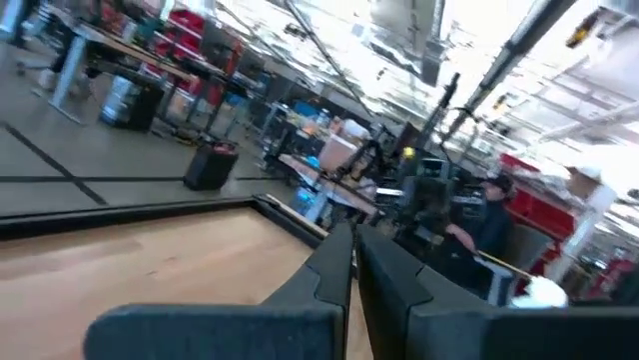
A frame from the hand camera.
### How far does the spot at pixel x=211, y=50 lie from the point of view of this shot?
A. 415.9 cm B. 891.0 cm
A

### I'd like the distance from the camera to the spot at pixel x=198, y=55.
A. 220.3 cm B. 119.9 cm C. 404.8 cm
C

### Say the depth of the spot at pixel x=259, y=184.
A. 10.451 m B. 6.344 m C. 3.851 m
C

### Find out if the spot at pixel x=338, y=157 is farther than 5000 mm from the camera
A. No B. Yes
A

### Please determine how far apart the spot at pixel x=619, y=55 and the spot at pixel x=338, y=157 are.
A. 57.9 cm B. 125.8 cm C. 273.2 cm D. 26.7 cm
C

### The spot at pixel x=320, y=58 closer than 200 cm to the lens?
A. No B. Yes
A

